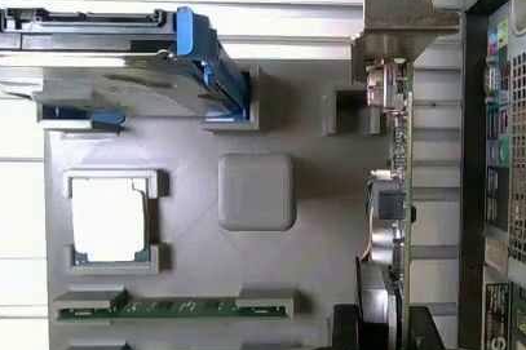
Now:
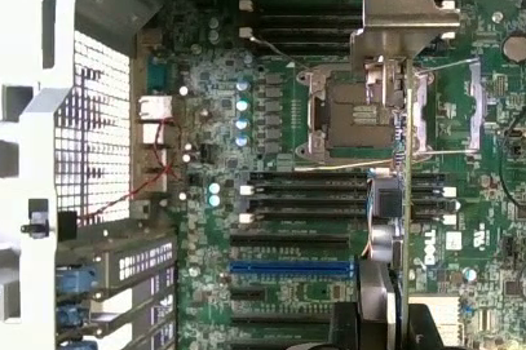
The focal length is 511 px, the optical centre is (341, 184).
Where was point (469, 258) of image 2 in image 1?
out of view
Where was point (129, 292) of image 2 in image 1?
out of view
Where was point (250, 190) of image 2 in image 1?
out of view
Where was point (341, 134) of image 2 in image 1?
out of view
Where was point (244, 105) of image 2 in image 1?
out of view
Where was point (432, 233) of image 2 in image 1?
out of view
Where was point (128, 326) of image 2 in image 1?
out of view
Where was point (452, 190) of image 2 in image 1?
out of view
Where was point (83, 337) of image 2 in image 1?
out of view
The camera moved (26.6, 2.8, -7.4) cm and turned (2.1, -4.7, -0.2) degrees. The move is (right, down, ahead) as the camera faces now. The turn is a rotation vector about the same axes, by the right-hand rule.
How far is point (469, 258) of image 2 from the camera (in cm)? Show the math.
In image 1: out of view, so can't triangulate
Depth ≈ 38.2 cm
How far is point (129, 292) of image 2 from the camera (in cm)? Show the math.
In image 1: out of view, so can't triangulate
Depth ≈ 30.8 cm
